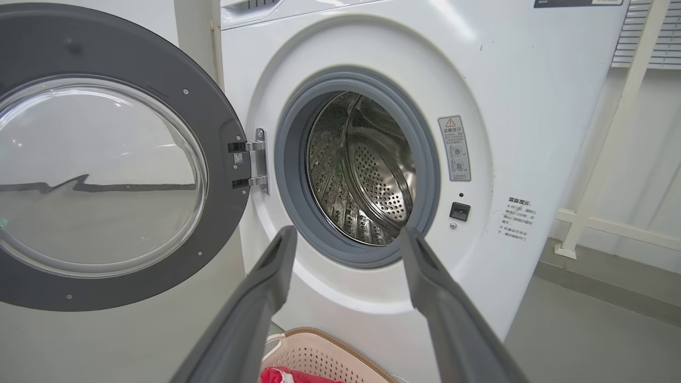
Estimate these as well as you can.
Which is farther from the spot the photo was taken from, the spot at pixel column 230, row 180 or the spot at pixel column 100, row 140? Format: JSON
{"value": "spot at pixel column 230, row 180"}
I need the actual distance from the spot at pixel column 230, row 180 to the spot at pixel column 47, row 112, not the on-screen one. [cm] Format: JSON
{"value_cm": 26.6}
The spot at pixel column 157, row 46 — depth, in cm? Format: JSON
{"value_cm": 37.7}
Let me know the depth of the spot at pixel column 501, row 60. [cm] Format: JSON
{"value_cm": 25.7}
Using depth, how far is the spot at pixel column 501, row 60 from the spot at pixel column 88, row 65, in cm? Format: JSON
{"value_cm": 50.8}
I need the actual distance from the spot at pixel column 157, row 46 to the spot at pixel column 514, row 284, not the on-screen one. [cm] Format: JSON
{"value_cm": 58.4}
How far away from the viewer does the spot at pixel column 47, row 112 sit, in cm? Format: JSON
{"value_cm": 31.5}
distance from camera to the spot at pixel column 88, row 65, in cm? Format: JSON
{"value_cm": 33.2}
